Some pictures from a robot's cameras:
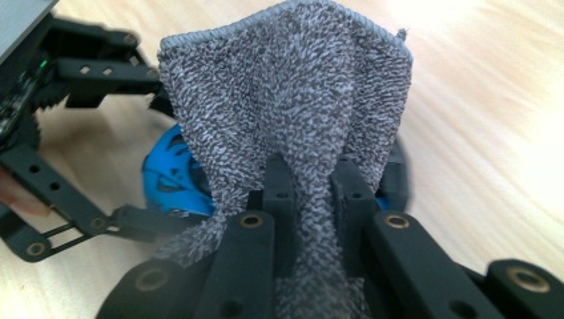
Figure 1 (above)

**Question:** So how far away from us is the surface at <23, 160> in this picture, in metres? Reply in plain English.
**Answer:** The surface at <23, 160> sits 0.117 meters from the camera.

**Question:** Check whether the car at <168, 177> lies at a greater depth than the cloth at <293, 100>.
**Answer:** yes

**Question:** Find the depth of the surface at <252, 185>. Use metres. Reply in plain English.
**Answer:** From the viewpoint of this photo, the surface at <252, 185> is 0.098 meters away.

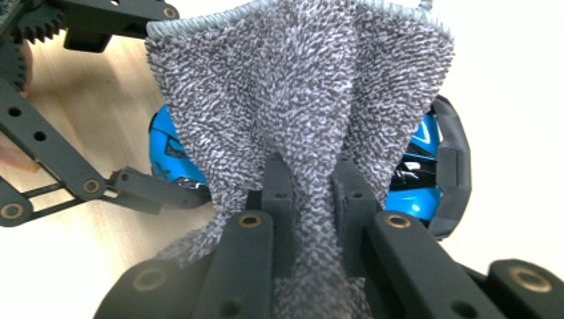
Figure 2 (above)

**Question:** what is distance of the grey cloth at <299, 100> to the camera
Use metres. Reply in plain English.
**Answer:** The grey cloth at <299, 100> sits 0.087 meters from the camera.

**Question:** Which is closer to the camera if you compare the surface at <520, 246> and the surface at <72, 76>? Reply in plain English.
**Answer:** Between the surface at <520, 246> and the surface at <72, 76>, the one closer to the camera is the surface at <520, 246>.

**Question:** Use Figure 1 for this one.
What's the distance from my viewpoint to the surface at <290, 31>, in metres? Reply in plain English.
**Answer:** Seen from the camera, the surface at <290, 31> lies at a depth of 0.096 meters.

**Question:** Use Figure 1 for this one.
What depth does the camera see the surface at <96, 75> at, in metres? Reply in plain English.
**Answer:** Looking through the camera, the surface at <96, 75> is about 0.144 meters away.

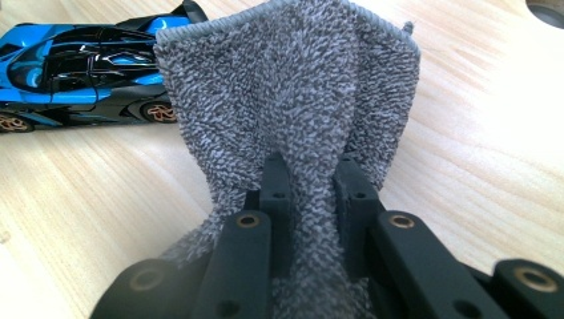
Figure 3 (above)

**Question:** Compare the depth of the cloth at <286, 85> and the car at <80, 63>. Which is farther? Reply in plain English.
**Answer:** In terms of distance to the camera, between the cloth at <286, 85> and the car at <80, 63> the larger belongs to the car.

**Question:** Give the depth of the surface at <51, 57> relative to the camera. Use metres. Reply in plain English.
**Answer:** The scene depth at the surface at <51, 57> is 0.157 meters.

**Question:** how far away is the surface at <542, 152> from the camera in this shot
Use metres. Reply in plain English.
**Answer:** The camera sees the surface at <542, 152> at a depth of 0.165 meters.

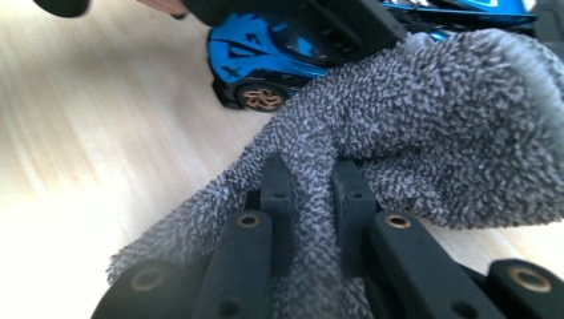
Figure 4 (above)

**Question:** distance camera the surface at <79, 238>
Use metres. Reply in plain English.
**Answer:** The surface at <79, 238> lies at roughly 0.124 meters from the camera.

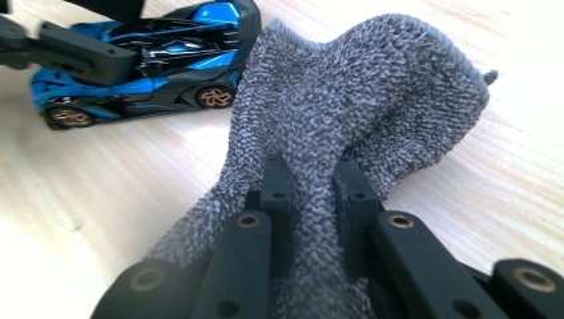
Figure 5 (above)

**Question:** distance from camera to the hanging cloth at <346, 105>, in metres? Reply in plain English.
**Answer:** The distance from the camera to the hanging cloth at <346, 105> is 0.090 meters.

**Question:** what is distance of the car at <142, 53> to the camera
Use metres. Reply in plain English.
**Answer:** Seen from the camera, the car at <142, 53> lies at a depth of 0.160 meters.

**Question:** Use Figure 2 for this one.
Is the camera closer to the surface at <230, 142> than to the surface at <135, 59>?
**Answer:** yes

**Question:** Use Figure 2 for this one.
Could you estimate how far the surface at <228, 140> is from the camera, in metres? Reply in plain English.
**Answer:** The surface at <228, 140> sits 0.093 meters from the camera.

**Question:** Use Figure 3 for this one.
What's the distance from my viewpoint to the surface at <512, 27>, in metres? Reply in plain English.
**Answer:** The depth of the surface at <512, 27> is 0.206 meters.

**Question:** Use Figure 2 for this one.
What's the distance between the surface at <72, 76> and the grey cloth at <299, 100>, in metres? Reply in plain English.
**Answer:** A straight line from the surface at <72, 76> to the grey cloth at <299, 100> would be 0.165 meters long.

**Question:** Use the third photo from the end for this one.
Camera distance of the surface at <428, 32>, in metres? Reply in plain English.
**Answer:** In camera coordinates, the surface at <428, 32> has a depth of 0.205 meters.

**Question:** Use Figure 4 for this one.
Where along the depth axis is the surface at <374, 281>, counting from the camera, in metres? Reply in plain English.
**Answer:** The scene depth at the surface at <374, 281> is 0.067 meters.

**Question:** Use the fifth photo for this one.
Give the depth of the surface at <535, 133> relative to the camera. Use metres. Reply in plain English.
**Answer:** The image puts the surface at <535, 133> at a depth of 0.155 meters.

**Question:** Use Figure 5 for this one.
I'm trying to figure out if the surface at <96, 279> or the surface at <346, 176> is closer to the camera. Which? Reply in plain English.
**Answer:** The nearer to the camera, of the surface at <96, 279> and the surface at <346, 176>, is the surface at <346, 176>.

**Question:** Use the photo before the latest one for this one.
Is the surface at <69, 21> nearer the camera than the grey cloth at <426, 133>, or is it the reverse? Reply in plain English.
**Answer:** When the surface at <69, 21> and the grey cloth at <426, 133> are compared by distance to the camera, the closer is the grey cloth at <426, 133>.

